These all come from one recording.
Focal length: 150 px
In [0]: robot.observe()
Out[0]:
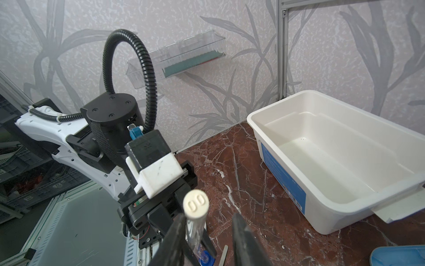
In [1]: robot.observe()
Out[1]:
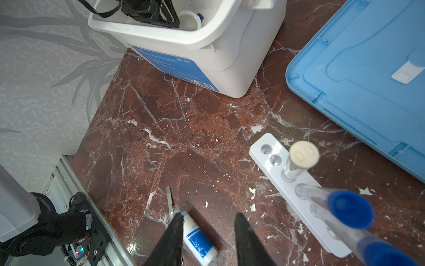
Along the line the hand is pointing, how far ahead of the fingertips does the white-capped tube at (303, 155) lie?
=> 1.2 cm
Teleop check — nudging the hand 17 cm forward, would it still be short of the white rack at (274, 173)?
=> No
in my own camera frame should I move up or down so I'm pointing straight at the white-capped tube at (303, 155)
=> Up
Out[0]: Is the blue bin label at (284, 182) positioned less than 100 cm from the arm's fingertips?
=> Yes
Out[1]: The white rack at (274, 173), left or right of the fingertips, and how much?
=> Right by 9.0 cm
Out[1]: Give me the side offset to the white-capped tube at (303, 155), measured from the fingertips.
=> Right by 5.9 cm
